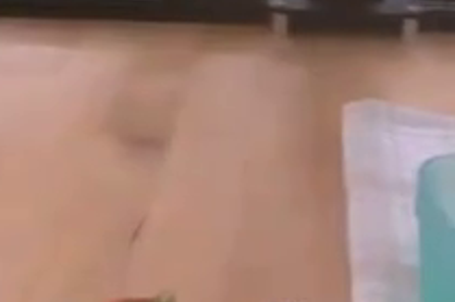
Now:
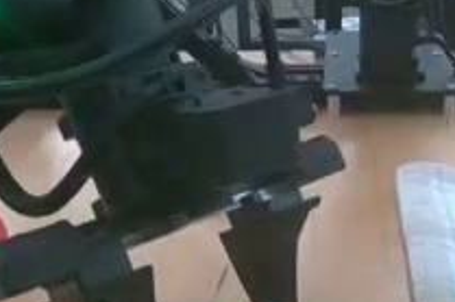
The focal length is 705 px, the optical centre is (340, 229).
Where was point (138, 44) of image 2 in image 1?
moved
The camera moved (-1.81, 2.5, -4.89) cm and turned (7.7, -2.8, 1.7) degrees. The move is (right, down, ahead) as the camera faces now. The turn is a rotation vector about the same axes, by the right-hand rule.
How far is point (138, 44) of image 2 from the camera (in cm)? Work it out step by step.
Same point in image 1: it moved, so can't triangulate
Depth ≈ 26.3 cm
